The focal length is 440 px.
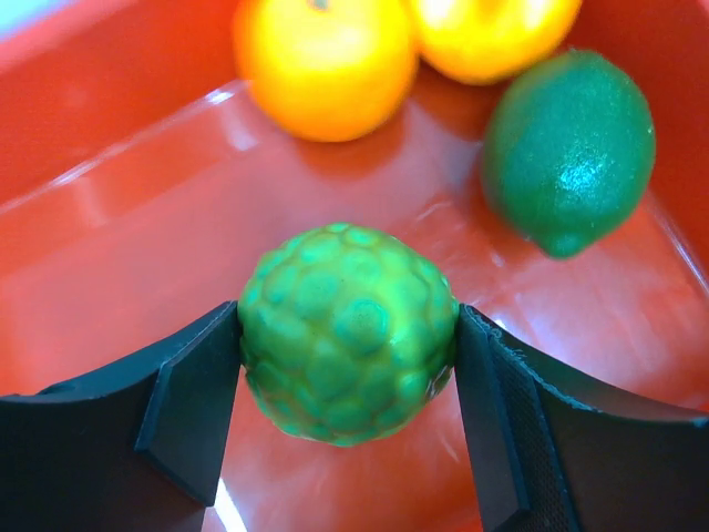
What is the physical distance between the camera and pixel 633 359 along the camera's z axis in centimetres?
20.1

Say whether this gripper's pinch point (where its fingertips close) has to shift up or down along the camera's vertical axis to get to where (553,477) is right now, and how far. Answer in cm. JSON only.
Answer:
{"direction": "down", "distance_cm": 1.8}

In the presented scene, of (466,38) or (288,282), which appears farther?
(466,38)

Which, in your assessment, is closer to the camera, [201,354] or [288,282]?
[201,354]

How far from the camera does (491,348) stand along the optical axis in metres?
0.108

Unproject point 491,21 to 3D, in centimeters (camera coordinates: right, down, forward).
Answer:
(5.4, -9.8, 17.3)

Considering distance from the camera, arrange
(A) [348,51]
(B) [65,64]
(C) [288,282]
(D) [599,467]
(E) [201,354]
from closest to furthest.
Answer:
(D) [599,467] < (E) [201,354] < (C) [288,282] < (A) [348,51] < (B) [65,64]

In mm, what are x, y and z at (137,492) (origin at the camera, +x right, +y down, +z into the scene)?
(-39, 40, 76)

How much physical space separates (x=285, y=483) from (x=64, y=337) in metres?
0.138

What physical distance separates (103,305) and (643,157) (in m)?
0.256

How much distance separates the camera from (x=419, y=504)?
0.202m

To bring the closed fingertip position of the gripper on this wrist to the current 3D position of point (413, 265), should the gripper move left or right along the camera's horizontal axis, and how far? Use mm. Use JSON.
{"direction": "right", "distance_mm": 20}

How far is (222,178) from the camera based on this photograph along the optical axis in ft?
0.751

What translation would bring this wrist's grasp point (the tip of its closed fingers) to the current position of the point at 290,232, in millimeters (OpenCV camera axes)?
(-31, -35, 73)

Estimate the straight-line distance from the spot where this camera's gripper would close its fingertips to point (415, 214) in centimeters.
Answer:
8.8

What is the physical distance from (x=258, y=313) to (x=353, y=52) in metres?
0.104

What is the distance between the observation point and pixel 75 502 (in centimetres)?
6.3

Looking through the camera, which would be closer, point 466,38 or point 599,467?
point 599,467

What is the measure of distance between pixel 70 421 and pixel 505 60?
19.3 centimetres

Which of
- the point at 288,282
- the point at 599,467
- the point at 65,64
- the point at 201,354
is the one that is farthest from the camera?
the point at 65,64

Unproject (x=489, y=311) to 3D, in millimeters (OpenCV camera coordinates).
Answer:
(64, 22, 210)

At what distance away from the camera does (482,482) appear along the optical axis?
0.114 meters

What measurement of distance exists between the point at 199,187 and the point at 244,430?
12.7 cm

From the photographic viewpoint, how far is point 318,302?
0.391ft

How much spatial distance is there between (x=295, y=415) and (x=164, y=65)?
0.177m

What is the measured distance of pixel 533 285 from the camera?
20.9 centimetres

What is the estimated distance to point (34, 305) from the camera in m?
0.230
